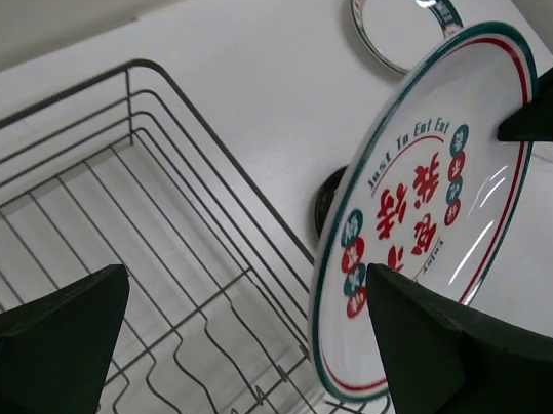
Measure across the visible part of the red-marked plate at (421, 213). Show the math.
True span ≈ 18.7 cm
Opposite edges: (333, 394), (510, 26)
Span in pixels = sqrt((510 - 333)^2 + (394 - 26)^2) = 408 px
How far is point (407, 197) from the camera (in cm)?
20.7
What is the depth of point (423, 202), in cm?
22.0
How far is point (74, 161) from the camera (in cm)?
42.1
